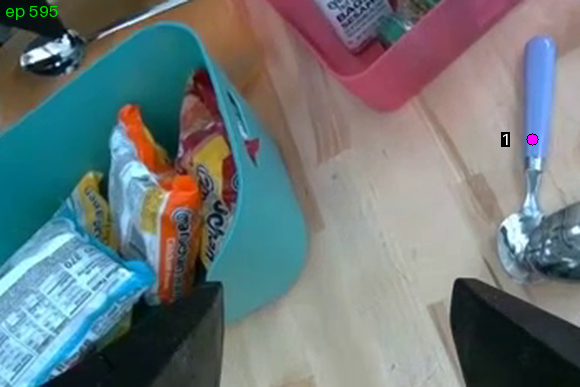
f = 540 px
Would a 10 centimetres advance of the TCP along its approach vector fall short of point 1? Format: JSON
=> {"estimate": true}
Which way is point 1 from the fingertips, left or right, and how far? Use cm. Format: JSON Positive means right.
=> {"right_cm": 13.2}
